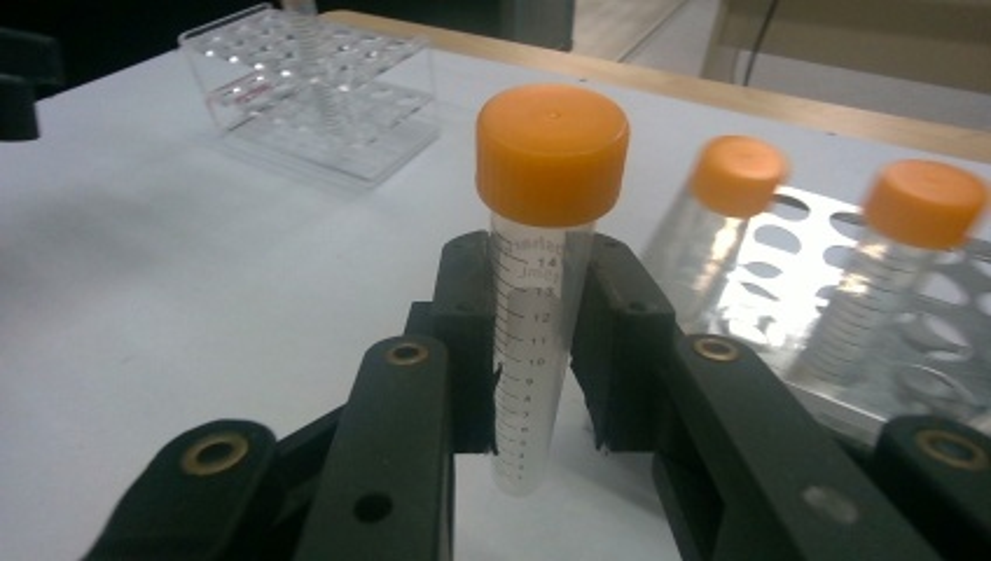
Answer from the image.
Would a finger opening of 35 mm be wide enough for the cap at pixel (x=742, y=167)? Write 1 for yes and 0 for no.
1
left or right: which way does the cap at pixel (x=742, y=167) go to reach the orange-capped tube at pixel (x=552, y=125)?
Left.
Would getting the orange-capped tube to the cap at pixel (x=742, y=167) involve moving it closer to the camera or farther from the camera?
Farther.
